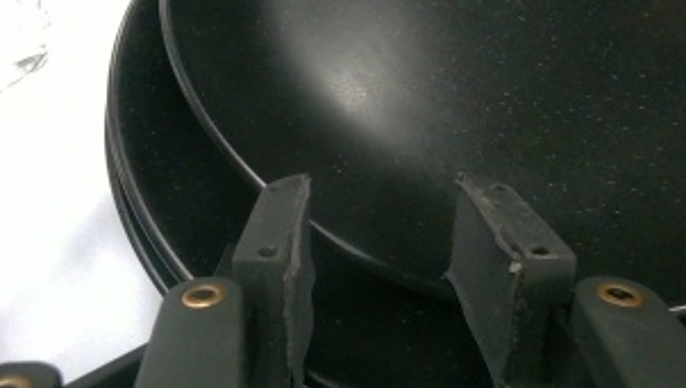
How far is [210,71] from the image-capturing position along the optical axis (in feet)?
0.452

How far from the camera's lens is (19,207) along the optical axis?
150 millimetres

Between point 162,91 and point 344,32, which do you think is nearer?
point 162,91

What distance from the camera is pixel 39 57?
0.176 m

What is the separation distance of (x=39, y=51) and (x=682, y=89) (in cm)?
22.7

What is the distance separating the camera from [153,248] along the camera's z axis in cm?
10.2

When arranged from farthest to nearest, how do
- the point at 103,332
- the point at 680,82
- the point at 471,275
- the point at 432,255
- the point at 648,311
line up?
the point at 680,82 > the point at 103,332 > the point at 432,255 > the point at 471,275 > the point at 648,311

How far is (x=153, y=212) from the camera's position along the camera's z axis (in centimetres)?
10.2

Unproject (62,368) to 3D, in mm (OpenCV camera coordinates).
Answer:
(-75, 46, 130)

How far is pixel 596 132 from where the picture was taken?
6.27 inches

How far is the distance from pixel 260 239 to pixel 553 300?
0.045m

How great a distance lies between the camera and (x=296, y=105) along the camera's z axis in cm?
14.8

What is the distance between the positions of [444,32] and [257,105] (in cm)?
7.5

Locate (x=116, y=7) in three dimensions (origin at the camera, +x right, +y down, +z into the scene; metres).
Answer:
(-0.090, -0.074, 0.192)

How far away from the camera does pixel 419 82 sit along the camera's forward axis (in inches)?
6.48

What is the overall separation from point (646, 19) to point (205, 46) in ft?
0.504

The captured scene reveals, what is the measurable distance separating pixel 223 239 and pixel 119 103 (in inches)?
1.83

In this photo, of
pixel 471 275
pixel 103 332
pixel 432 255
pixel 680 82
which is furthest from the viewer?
pixel 680 82

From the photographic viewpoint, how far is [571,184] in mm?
146

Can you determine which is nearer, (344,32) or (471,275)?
(471,275)

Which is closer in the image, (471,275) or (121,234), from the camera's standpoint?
(471,275)

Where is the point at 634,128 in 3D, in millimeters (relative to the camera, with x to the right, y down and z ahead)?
(95, -21, 160)

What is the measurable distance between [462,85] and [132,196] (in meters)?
0.109
